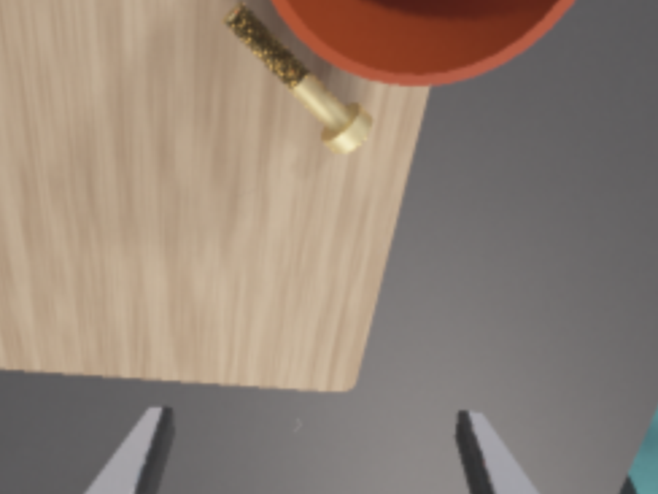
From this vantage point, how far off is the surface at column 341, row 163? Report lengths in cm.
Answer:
Roughly 28.2cm
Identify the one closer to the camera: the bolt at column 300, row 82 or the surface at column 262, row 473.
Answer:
The bolt at column 300, row 82
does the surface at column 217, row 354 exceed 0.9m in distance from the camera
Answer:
No
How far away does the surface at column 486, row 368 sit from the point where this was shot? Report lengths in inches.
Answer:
Roughly 14.9in
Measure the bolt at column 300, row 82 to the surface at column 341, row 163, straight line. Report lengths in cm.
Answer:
Roughly 5.5cm
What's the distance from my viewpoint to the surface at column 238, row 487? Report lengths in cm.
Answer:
Roughly 45.1cm
